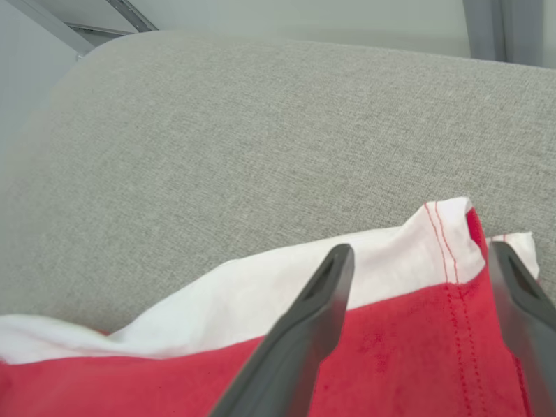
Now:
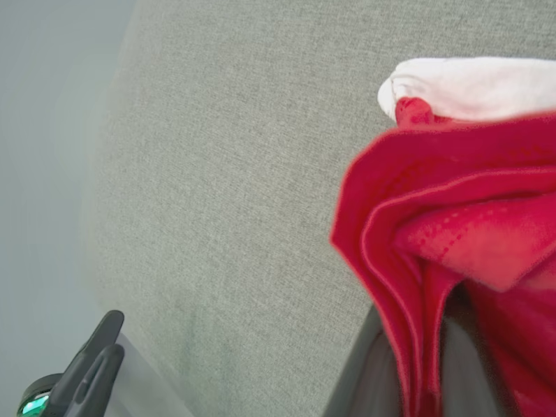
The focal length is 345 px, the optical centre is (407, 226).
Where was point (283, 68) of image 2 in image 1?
[66, 245]
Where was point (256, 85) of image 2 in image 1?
[43, 255]
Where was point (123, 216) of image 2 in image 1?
out of view
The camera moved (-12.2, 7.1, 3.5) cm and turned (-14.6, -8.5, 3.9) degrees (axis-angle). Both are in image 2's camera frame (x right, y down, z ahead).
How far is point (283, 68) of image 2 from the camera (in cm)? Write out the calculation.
In image 1: (66, 245)
Lens distortion: too large to triangulate
Estimated depth: about 22.7 cm
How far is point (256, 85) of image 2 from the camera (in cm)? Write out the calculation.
In image 1: (43, 255)
Lens distortion: too large to triangulate
Estimated depth: about 23.7 cm
